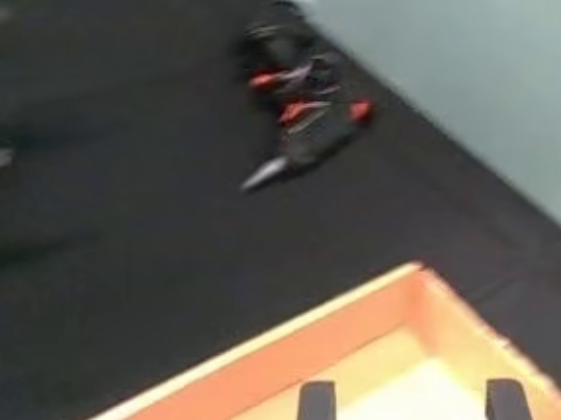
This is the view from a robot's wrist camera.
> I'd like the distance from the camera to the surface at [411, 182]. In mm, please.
482mm
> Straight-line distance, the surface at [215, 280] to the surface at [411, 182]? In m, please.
0.147m
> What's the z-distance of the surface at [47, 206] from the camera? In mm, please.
436mm
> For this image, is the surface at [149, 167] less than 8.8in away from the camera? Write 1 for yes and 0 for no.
0
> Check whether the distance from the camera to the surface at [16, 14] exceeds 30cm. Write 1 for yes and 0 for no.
1
